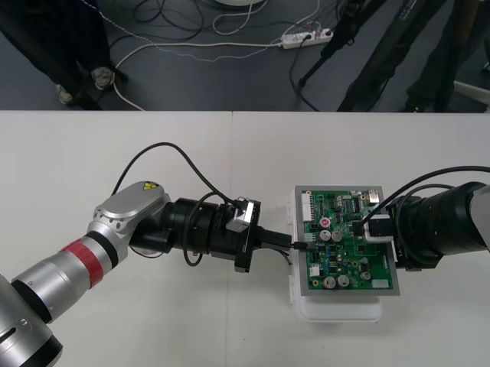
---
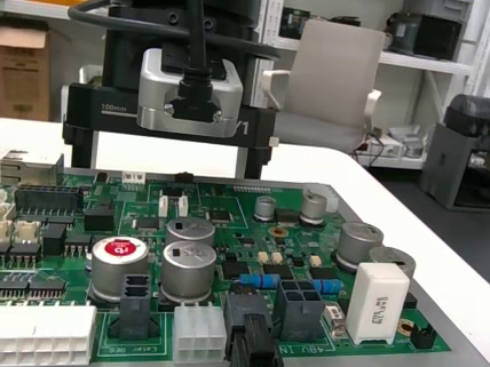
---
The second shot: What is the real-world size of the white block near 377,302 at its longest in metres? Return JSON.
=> {"estimate_m": 0.026}
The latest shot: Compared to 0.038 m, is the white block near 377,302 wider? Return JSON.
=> {"estimate": false}
